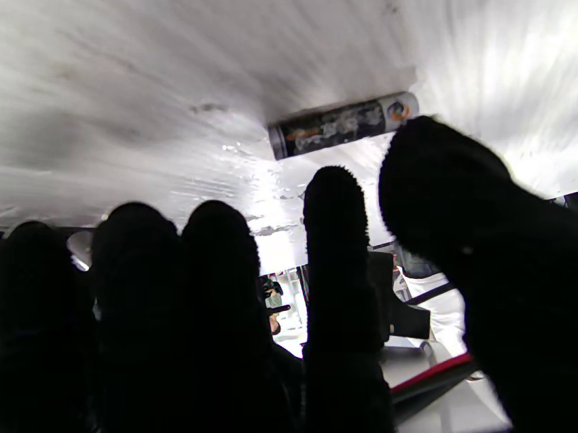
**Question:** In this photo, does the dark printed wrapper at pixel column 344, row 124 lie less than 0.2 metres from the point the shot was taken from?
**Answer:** Yes

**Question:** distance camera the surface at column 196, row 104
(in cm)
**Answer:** 8.7 centimetres

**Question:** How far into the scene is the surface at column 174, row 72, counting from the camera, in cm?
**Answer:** 7.3 centimetres

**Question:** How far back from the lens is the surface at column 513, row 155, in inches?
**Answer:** 9.2 inches

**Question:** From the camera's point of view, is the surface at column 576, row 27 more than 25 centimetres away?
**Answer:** No

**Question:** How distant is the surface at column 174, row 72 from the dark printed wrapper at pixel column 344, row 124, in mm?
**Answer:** 50 millimetres

